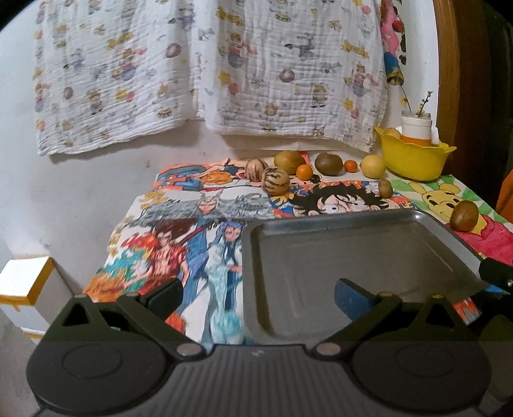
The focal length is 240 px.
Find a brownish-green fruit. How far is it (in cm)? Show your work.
Pixel: (289, 162)
Opposite edges: (280, 151), (297, 169)
Size in pixels = sqrt((297 - 280)^2 + (169 - 151)^2) = 25 px
Actual size ≈ 5.3 cm
Distance from the camera = focal length * actual size / size in pixels = 240 * 5.3 / 25 = 50.9 cm
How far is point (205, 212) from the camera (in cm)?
38.3
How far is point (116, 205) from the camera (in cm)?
60.2
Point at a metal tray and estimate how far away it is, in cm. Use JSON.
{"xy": [353, 257], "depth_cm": 27.7}
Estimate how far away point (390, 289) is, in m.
0.224
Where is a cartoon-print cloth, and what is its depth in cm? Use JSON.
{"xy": [199, 231], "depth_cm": 32.3}
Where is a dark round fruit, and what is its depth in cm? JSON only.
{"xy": [330, 164], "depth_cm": 49.7}
